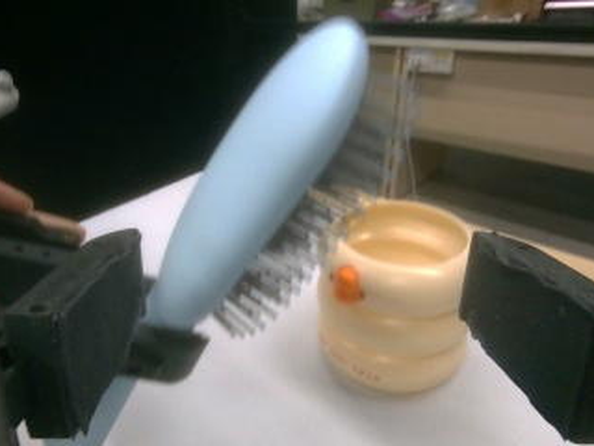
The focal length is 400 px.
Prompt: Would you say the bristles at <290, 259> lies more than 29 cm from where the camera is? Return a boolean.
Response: False

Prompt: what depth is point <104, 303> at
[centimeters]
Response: 7 cm

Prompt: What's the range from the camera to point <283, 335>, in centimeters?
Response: 32 cm

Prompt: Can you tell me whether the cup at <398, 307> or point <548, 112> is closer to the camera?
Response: The cup at <398, 307>

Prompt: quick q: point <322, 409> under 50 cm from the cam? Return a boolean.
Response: True

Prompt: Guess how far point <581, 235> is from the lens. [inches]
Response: 67 in

